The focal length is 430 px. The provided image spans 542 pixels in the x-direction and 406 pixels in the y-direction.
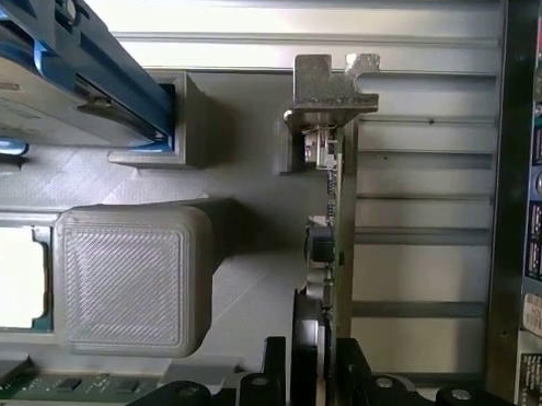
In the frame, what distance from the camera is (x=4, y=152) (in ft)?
0.701

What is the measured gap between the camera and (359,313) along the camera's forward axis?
0.226m

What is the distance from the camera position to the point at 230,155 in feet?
0.720

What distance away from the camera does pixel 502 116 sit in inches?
8.10

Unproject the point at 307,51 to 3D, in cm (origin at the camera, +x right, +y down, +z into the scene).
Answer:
(1.8, -7.7, 22.4)

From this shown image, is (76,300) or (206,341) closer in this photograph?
(76,300)

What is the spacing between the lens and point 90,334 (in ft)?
0.259

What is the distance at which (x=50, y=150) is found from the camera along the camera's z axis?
220 millimetres

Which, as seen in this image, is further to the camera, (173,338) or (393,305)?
(393,305)

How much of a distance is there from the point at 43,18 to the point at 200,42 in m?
0.152

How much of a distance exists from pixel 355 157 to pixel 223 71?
0.079 metres

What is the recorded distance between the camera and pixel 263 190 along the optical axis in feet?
0.721

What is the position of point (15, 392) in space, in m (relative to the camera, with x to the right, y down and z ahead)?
(-0.122, 0.091, 0.200)

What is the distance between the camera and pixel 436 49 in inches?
8.76

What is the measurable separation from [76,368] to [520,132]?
0.253 meters

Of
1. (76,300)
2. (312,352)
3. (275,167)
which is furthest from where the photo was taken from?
(275,167)

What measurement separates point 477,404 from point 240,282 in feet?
0.463

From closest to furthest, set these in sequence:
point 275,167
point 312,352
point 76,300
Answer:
point 76,300 → point 312,352 → point 275,167

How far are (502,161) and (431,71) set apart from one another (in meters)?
0.058

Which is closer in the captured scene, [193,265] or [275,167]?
[193,265]

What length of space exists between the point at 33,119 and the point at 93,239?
9.5cm

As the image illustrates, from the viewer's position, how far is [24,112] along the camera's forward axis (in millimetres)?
138

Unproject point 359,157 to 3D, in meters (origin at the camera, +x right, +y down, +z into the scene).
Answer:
(0.046, -0.024, 0.226)
